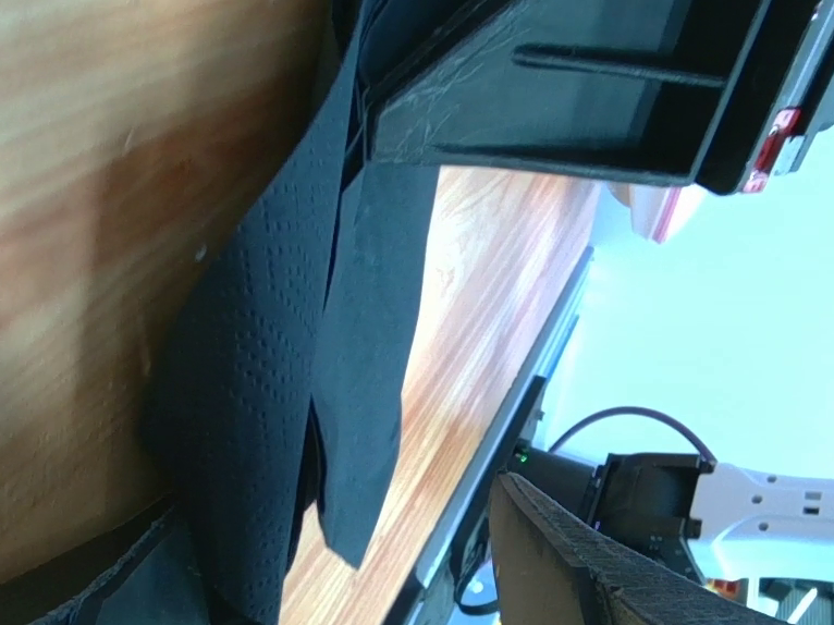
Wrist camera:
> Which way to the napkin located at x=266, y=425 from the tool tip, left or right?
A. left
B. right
A
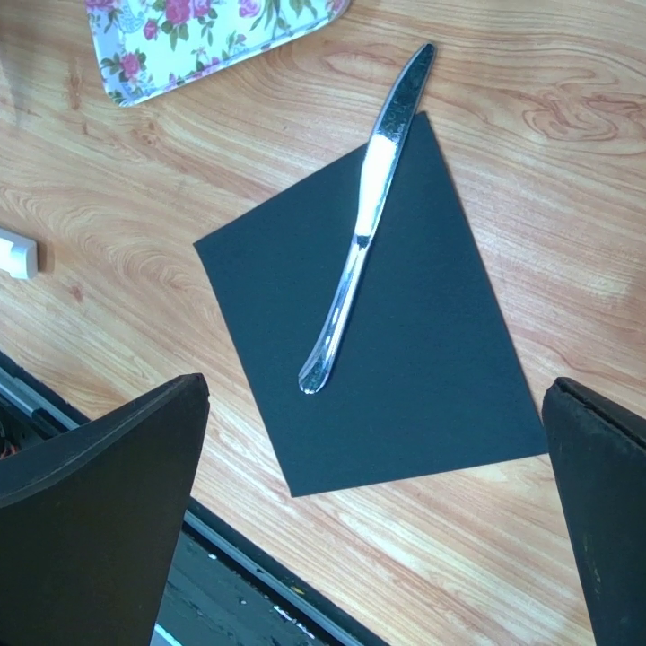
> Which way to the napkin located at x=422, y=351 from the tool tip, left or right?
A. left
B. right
B
